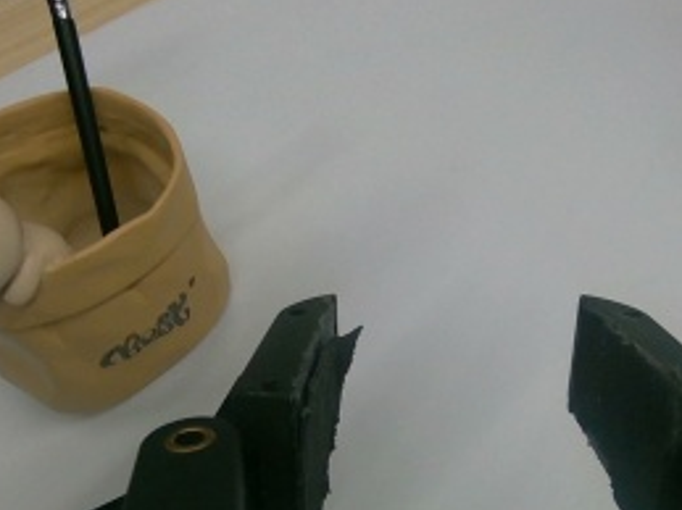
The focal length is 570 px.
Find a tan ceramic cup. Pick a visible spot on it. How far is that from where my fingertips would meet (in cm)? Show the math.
Where the fingertips would meet: at (457, 343), depth ≈ 11.4 cm
Tan ceramic cup: at (127, 306), depth ≈ 17.1 cm
Ahead = object depth - fingertip depth = 17.1 - 11.4 = 5.7 cm
Right of the fingertips ≈ -9.4 cm
Down from the fingertips ≈ -0.7 cm
Distance = √(ahead² + right² + down²) = √(5.7² + (-9.4)² + (-0.7)²) = 11.0 cm
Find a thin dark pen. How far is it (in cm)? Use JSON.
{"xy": [56, 22], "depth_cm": 16.5}
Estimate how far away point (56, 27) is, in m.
0.17
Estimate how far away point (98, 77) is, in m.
0.29
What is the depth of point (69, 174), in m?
0.20
